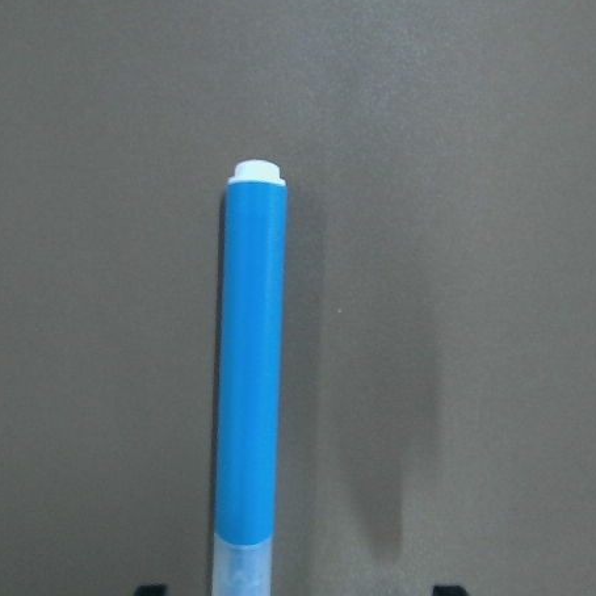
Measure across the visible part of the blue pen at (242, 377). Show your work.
Actual size ≈ 1.5 cm
Endpoints: (220, 377), (279, 379)
Apparent size = √((279 - 220)² + (379 - 377)²) = 59 px
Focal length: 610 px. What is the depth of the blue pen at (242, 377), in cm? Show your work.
Distance = focal length × actual size / apparent size = 610 × 1.5 / 59 = 15.5 cm
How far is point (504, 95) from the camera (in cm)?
17.1
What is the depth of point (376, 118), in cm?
16.9
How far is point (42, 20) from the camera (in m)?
0.166
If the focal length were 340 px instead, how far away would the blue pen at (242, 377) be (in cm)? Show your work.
Distance = focal length × actual size / apparent size = 340 × 1.5 / 59 = 8.6 cm
